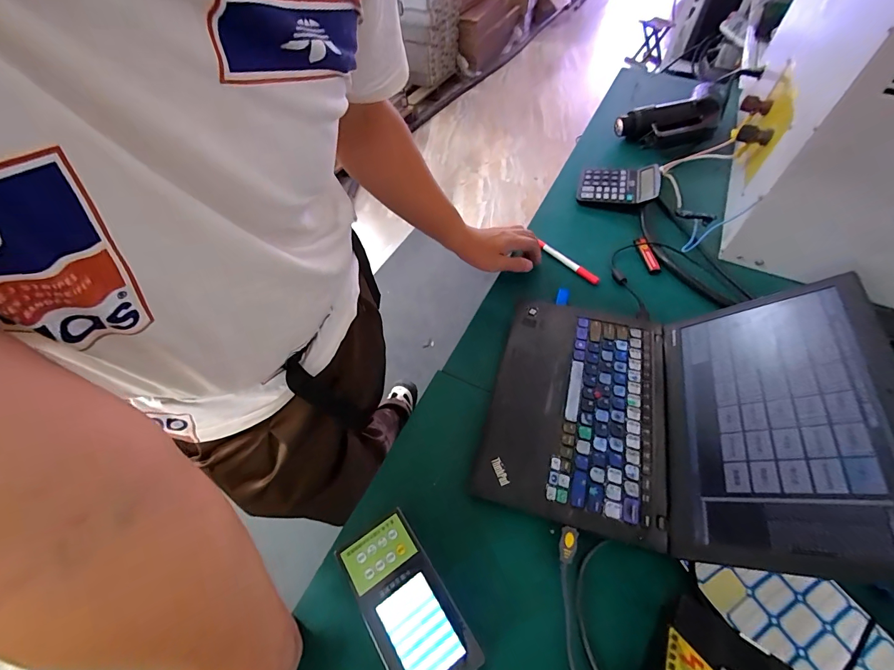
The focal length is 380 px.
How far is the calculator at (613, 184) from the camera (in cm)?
75.5
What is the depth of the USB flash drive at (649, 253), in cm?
65.9
